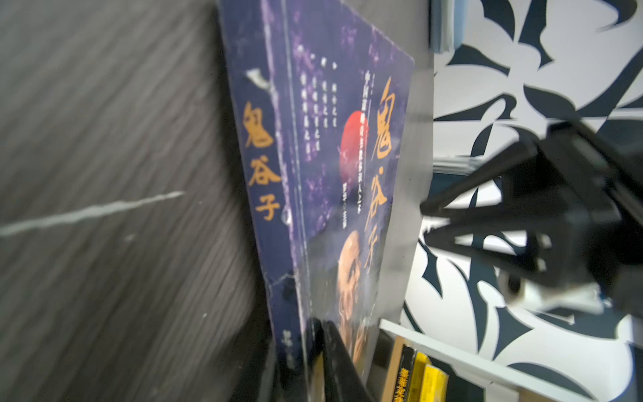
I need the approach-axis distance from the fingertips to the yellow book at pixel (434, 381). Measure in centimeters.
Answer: 9.2
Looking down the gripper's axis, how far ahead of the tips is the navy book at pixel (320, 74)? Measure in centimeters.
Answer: 1.5
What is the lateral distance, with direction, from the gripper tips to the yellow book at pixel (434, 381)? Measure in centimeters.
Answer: 15.8 right
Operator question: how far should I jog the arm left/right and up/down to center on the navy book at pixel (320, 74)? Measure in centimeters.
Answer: 0.5 right, 8.9 up
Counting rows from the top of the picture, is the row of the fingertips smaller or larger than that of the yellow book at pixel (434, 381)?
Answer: smaller
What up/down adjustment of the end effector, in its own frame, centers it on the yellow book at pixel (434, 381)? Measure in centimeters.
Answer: 22.1 down
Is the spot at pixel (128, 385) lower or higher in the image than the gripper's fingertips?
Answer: lower
